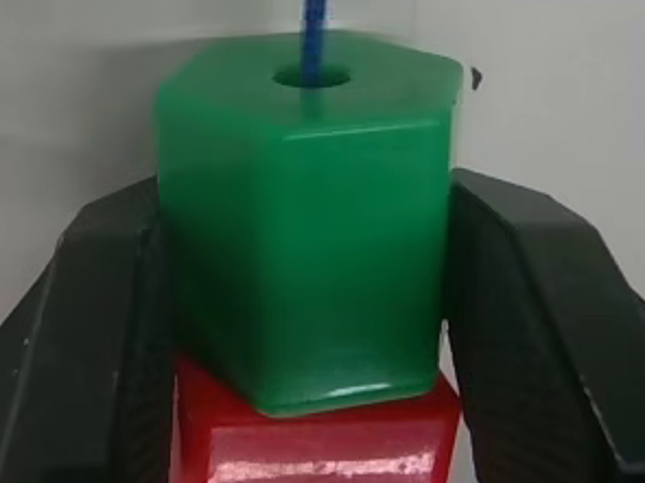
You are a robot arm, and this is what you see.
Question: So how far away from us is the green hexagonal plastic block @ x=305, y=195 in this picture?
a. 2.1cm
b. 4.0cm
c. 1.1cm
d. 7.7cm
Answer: d.

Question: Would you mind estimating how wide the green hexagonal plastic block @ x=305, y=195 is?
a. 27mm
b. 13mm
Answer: a.

